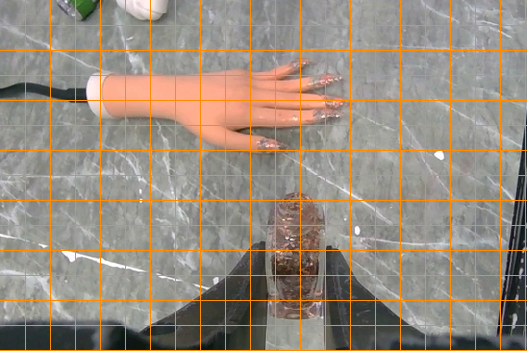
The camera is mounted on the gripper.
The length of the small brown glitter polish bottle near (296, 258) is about 45 millimetres.
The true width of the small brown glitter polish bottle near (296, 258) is 16 millimetres.
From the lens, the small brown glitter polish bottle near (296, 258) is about 131 millimetres away.
